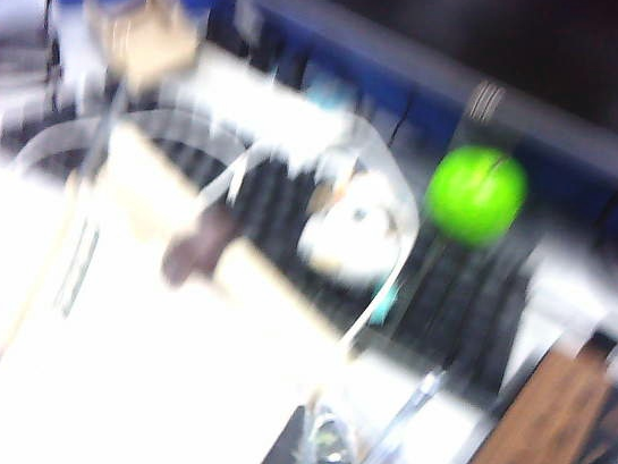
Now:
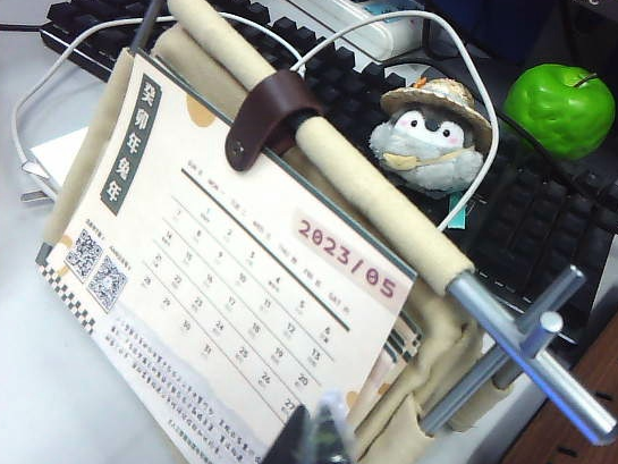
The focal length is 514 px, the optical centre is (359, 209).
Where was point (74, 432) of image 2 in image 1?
out of view
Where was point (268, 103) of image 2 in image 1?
[192, 247]
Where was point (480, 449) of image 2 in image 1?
out of view
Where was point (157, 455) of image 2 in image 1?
out of view
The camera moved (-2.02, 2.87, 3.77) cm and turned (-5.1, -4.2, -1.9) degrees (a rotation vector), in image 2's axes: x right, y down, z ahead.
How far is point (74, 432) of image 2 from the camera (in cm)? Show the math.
Same point in image 1: out of view, so can't triangulate
Estimated depth ~ 21.6 cm
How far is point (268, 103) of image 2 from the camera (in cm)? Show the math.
Same point in image 1: (192, 247)
Lens distortion: small
Without the rotation = (192, 247) rotated by (5.1, 4.2, 1.9) degrees = (233, 196)
Disparity in y = 196 - 103 = 93 px
Pixels from centre = 196 - 209 = -13 px
Depth = (focal length * move down - pixels from centre * move ahead) / disparity = (514 * 2.87 - (-13) * 3.77) / 93 = (1475.18 - (-49.01)) / 93 = 1524.19 / 93 = 16.4 cm
